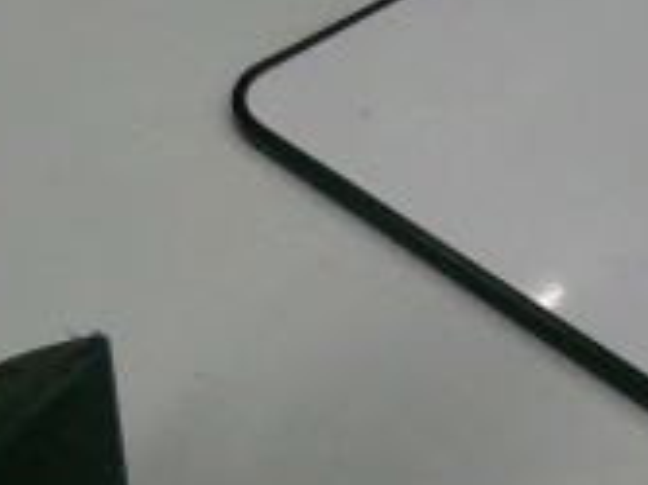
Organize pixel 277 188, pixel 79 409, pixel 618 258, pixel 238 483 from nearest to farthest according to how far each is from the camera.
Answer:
pixel 79 409, pixel 238 483, pixel 618 258, pixel 277 188

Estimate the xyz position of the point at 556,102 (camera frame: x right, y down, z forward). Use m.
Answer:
(0.060, -0.036, 0.214)

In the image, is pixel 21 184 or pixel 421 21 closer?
pixel 21 184

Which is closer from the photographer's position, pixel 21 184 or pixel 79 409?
pixel 79 409

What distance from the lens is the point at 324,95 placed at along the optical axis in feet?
0.717

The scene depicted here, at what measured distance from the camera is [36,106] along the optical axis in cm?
22.3

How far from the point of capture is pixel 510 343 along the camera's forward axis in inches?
6.42

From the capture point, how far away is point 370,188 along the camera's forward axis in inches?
7.60

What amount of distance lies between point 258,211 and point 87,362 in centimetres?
11.0

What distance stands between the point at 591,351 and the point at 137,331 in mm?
89

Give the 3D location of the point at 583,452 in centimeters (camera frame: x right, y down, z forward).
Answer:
(4.7, 3.8, 14.5)

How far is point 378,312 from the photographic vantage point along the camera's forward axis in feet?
0.561

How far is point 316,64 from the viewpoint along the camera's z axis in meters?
0.228

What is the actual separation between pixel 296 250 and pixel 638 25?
0.129m

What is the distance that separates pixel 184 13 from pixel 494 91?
3.64 inches

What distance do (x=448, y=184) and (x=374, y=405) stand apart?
0.198ft

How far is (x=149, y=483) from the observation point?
148 millimetres

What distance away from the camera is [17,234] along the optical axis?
193 millimetres

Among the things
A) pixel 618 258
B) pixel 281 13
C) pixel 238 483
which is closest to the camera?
pixel 238 483

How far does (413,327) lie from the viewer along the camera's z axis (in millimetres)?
168

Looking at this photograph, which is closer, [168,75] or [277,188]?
[277,188]

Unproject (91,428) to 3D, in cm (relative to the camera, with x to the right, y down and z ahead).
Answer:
(-2.2, 1.8, 8.4)

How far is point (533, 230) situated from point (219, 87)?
0.092 m
